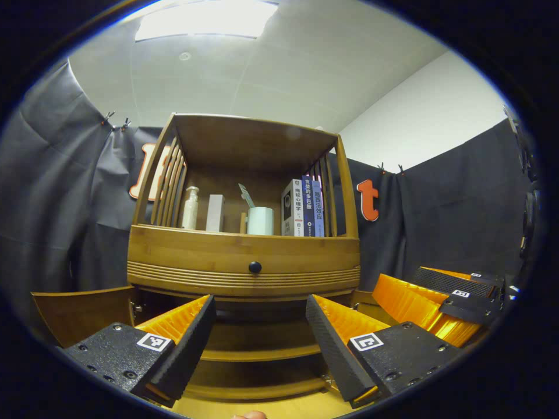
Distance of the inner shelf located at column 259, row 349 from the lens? Roughly 37.3 centimeters
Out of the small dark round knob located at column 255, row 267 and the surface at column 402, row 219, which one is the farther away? The surface at column 402, row 219
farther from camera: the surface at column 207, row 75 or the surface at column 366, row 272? The surface at column 207, row 75
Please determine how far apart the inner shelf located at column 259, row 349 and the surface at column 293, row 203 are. Roughly 53.9 centimeters
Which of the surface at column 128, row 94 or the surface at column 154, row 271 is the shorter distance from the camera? The surface at column 154, row 271
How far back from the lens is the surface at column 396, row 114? Roughly 139.0 centimeters
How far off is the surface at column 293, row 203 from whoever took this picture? Roughly 63.7 centimeters
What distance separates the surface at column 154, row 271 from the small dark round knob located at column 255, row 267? Roughly 20.5 centimeters
